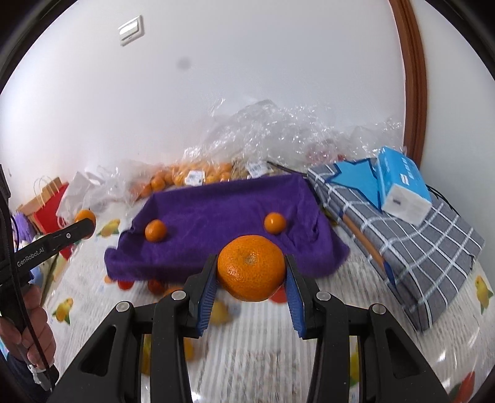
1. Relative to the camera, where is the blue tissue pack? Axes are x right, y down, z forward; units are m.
(0.223, -0.032, 0.215)
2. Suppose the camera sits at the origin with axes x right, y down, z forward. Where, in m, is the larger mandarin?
(0.000, 0.030, 0.099)
